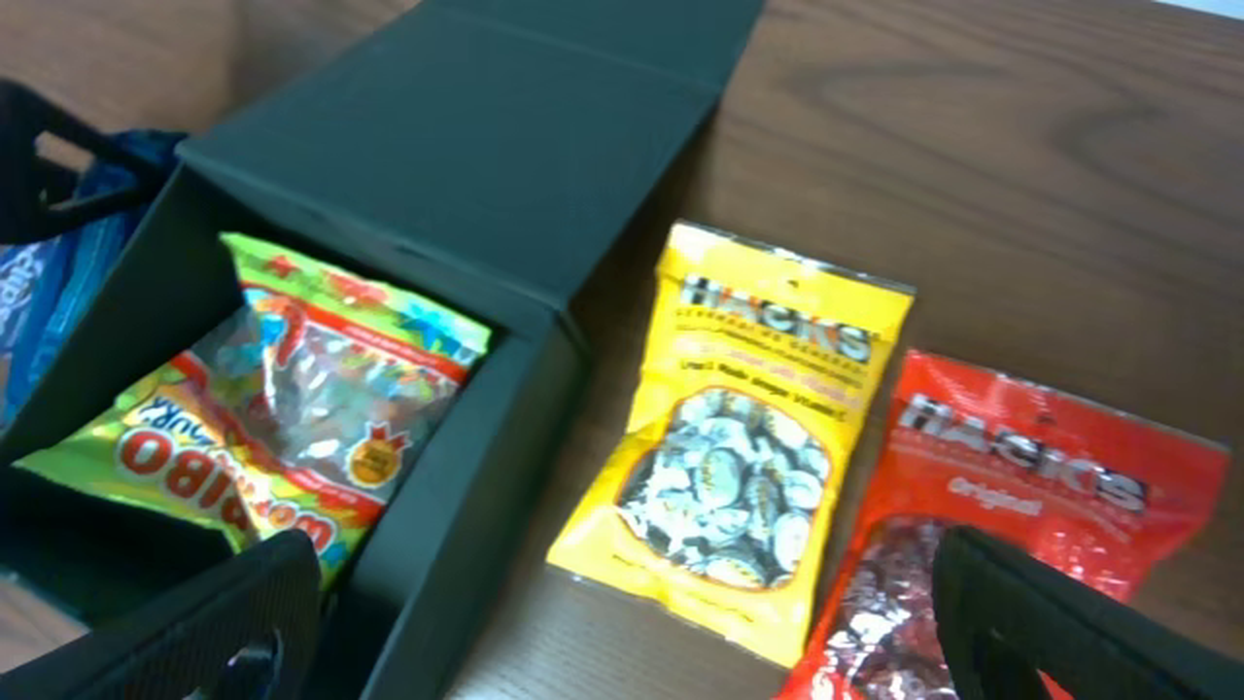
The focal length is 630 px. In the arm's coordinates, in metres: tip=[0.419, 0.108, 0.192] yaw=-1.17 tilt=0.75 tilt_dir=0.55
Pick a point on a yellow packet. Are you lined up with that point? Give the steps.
Yellow packet: pixel (696, 527)
Where the gripper would land if it went straight down: (674, 559)
Error right in the image ≈ 0.010 m
Error up in the image ≈ 0.012 m
Image right, in the arm's axes = (cos(yaw), sin(yaw)) = (cos(-1.17), sin(-1.17)) = (0.390, -0.921)
Image up, in the arm's axes = (-sin(yaw), cos(yaw)) = (0.921, 0.390)
Move = error right × image right + error up × image up = 0.010 × (0.390, -0.921) + 0.012 × (0.921, 0.390) = (0.015, -0.005) m
New position = tip + move = (0.419, 0.108) + (0.015, -0.005) = (0.434, 0.103) m
Length of the move = √(0.015² + (-0.005)²) = 0.016 m
Lined up (within 0.02 m)? 0.016 < 0.02, so yes
